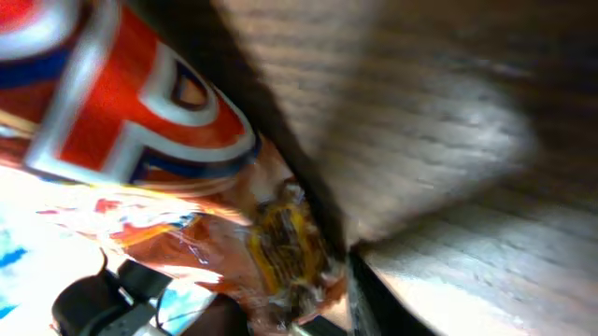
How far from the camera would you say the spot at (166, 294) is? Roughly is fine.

The camera is 0.38 m from the spot at (166, 294).

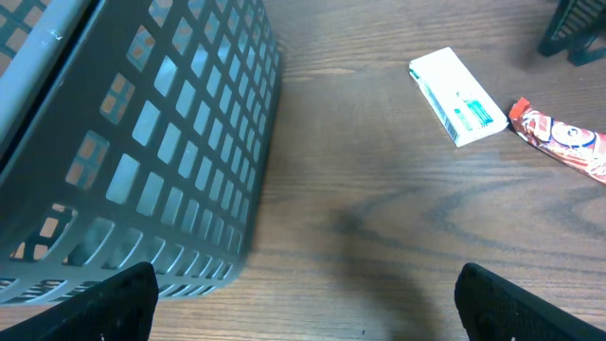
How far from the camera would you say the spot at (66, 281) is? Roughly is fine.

The camera is 0.13 m from the spot at (66, 281).

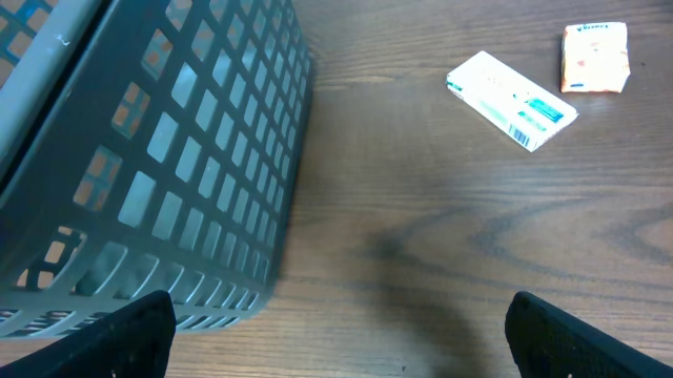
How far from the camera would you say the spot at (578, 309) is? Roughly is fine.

The camera is 0.27 m from the spot at (578, 309).

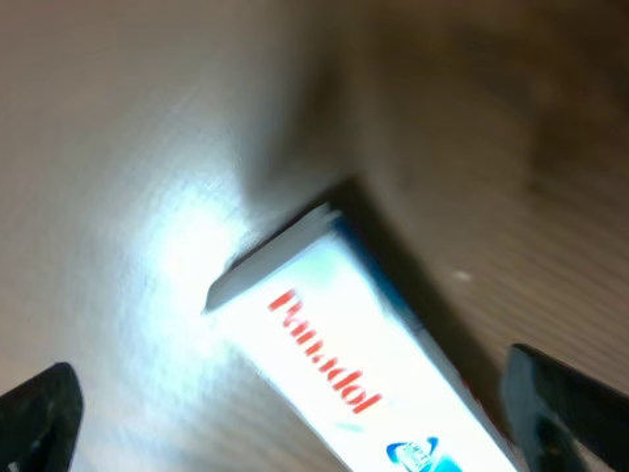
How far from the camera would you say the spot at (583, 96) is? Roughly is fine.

The camera is 0.13 m from the spot at (583, 96).

